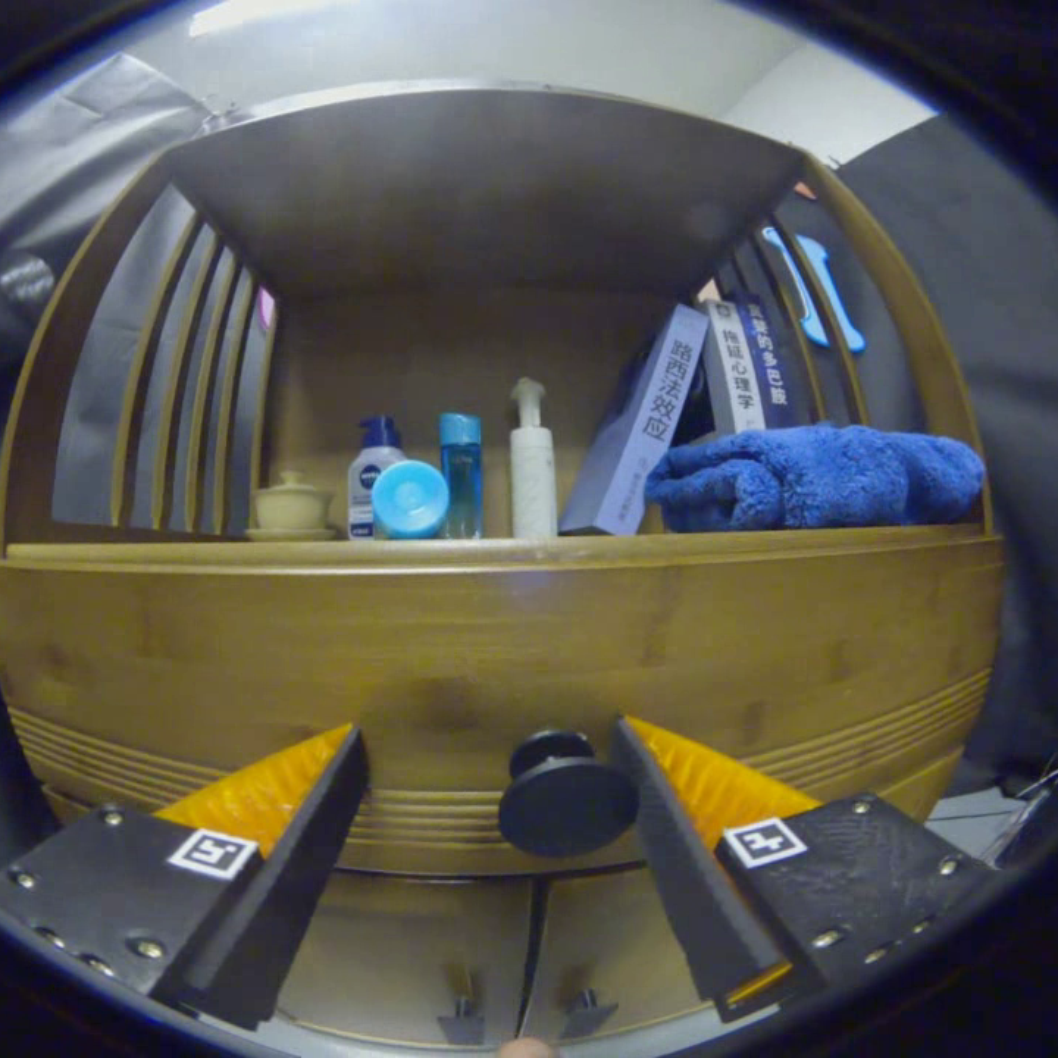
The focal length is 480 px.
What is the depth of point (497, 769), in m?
0.151
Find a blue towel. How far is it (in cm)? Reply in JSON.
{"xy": [807, 475], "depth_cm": 17.4}
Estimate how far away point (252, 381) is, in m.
0.486
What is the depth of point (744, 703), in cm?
15.4
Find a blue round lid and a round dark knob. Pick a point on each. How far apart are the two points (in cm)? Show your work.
Blue round lid: pixel (409, 487), depth ≈ 19.1 cm
Round dark knob: pixel (566, 810), depth ≈ 11.6 cm
Difference in the image plane ≈ 12.6 cm
Depth difference = 19.1 − 11.6 = 7.5 cm
Total distance = √(difference in the image plane² + depth difference²) = √(12.6² + 7.5²) = 14.7 cm
